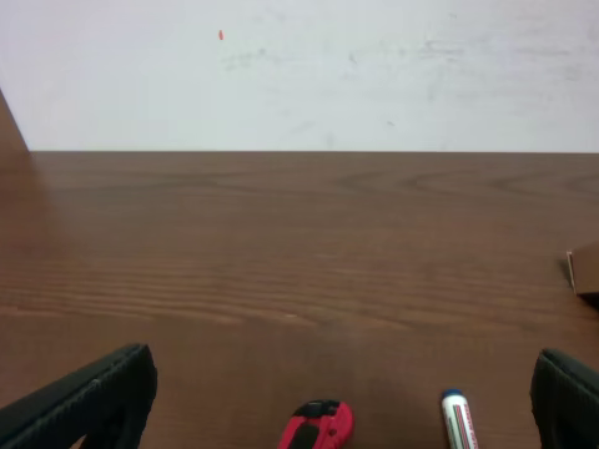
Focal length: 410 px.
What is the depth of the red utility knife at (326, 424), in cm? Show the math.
True span ≈ 3.9 cm
Endpoints: (287, 424), (352, 424)
Apparent span = 352 - 287 = 65 px
Distance from the camera = focal length · true span / apparent span = 410 · 3.9 / 65 = 24.6 cm
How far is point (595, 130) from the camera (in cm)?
55.1
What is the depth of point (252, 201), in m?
0.49
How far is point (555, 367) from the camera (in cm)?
8.7
